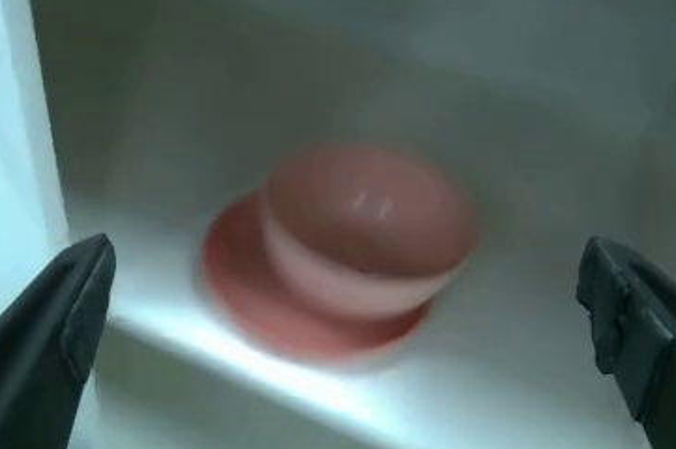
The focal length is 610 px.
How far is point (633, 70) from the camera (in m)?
0.602
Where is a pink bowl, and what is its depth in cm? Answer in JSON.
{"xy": [367, 214], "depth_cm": 43.7}
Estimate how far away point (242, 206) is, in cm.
44.0
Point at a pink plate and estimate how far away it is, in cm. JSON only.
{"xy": [304, 333], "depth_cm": 38.2}
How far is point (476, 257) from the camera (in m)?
0.452
